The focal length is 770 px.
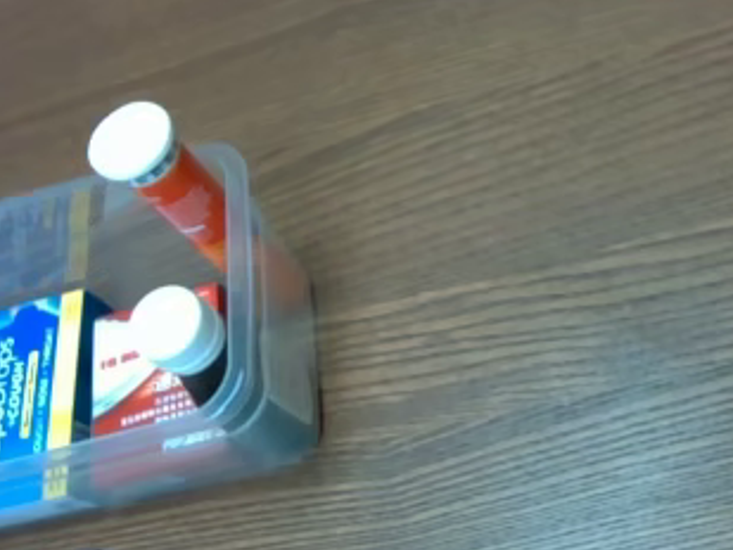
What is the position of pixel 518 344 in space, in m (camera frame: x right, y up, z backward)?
(0.074, -0.034, -0.368)

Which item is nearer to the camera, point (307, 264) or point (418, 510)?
point (418, 510)

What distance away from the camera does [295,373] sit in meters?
0.368

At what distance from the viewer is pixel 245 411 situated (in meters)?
0.316

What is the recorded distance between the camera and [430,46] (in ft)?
1.558

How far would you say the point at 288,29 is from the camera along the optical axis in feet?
1.720

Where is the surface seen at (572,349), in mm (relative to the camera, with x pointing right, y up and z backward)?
(99, -36, -357)

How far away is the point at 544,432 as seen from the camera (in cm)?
34.4

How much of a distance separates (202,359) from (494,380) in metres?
0.139

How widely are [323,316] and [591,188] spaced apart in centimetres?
15.6

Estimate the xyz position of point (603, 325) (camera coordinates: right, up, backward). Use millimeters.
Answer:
(114, -24, -356)

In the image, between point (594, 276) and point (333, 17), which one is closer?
point (594, 276)

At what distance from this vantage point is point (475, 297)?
38.8 centimetres

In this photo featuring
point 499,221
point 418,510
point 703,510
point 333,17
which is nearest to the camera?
point 703,510

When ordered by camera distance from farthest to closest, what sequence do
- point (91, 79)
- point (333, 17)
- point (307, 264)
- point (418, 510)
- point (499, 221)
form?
point (91, 79)
point (333, 17)
point (307, 264)
point (499, 221)
point (418, 510)

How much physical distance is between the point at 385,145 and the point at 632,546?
25.8cm

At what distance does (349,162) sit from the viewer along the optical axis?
0.456 metres

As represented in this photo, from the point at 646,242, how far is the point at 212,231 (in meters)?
0.205

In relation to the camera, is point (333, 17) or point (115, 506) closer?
point (115, 506)

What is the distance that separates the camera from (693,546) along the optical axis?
299 mm

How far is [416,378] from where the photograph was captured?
0.379m

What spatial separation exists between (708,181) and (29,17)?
1.682 ft

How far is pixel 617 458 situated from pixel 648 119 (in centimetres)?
18.4
